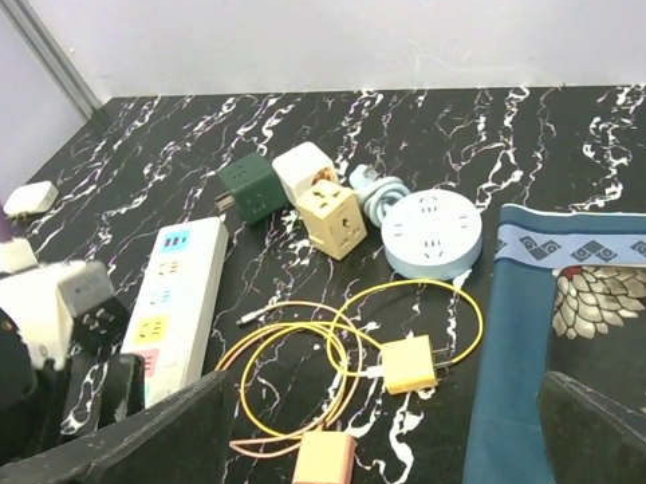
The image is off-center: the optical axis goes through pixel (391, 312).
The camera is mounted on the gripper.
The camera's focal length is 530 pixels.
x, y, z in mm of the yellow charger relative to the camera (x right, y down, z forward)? 15, 44, 437
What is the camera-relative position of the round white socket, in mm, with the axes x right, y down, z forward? 38, -81, 523
